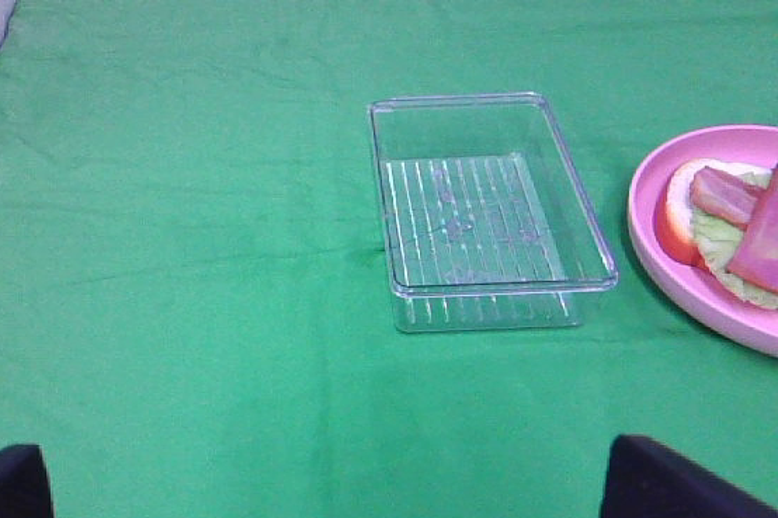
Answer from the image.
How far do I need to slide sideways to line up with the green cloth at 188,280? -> 89 mm left, more or less.
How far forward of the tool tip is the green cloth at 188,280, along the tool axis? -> 351 mm more.
